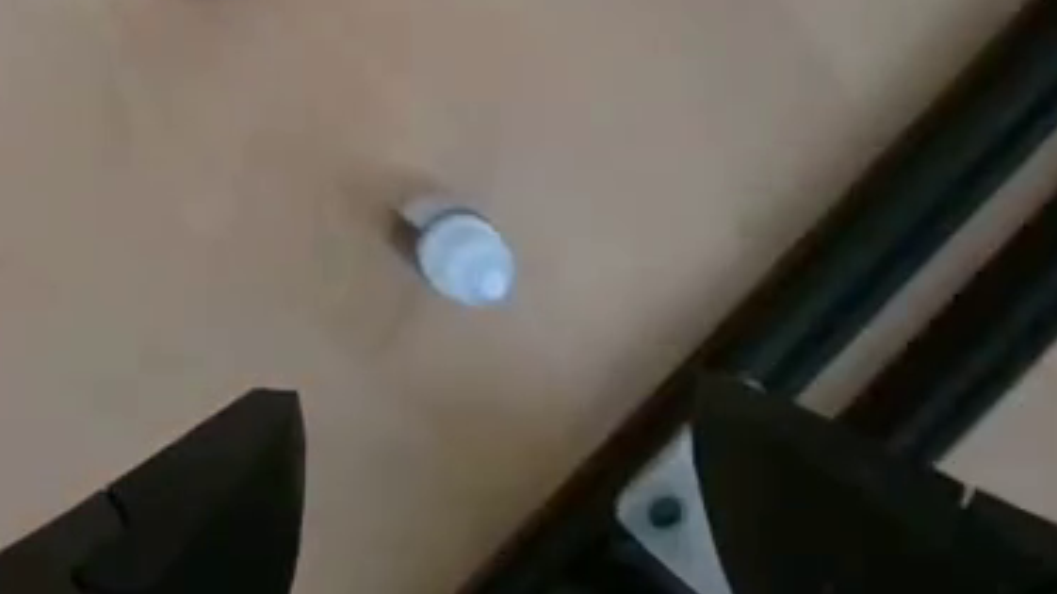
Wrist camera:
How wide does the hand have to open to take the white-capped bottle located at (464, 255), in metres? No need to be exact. about 0.02 m
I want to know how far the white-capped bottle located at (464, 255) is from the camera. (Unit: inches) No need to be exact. about 9 in
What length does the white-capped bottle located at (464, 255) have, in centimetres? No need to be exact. about 3 cm
